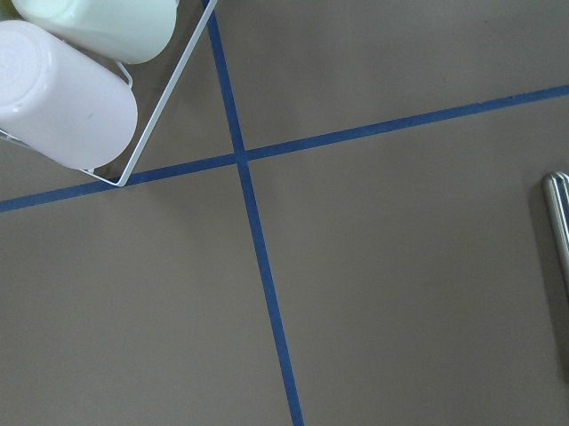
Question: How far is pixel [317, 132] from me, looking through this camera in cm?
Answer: 38.7 centimetres

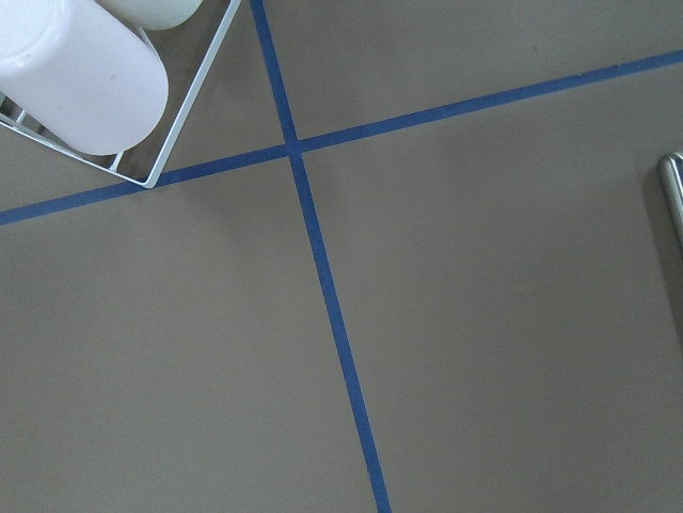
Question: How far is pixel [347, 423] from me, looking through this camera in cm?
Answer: 37.1 centimetres

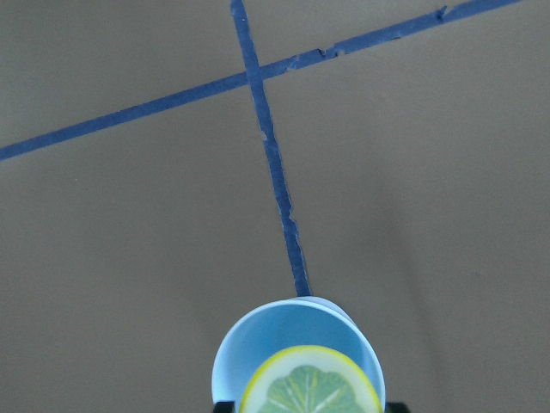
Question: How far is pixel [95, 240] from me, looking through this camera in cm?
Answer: 29.2 centimetres

